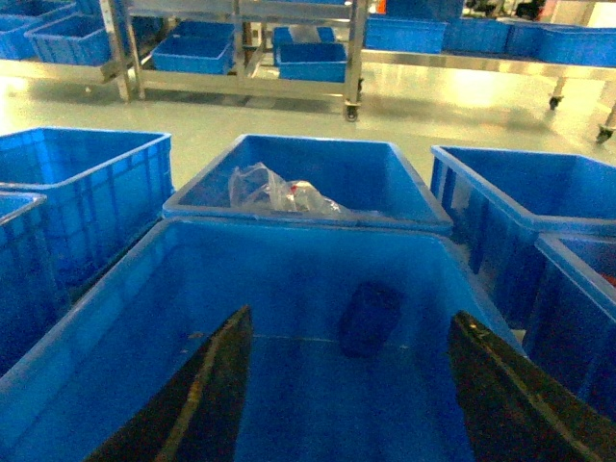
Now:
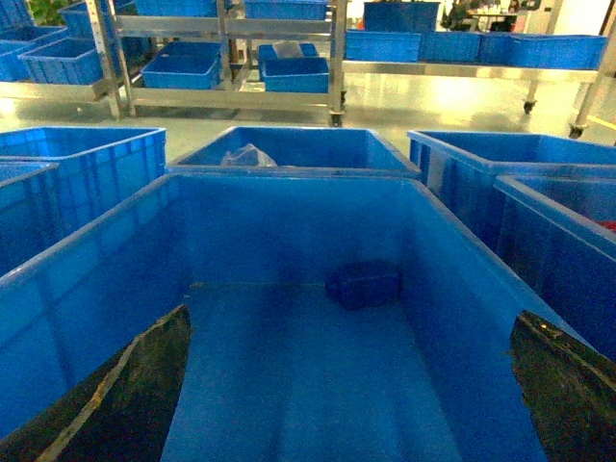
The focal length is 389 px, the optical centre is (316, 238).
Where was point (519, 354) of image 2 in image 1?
on the gripper
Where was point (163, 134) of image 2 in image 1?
[168, 140]
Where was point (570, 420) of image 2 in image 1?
on the gripper
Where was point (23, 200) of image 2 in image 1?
[3, 247]
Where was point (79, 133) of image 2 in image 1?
[79, 136]
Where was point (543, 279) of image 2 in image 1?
[592, 374]
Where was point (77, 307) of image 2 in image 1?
[44, 436]
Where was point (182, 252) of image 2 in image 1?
[181, 304]
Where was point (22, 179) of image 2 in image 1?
[3, 224]
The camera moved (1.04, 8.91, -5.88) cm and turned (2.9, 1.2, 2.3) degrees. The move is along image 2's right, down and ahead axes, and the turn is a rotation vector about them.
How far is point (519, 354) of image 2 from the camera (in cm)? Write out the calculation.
Match in image 1: it moves with the camera, so can't triangulate
Depth by eye ≈ 9.4 cm
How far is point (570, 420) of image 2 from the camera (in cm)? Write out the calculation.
Match in image 1: it moves with the camera, so can't triangulate
Depth by eye ≈ 7.9 cm
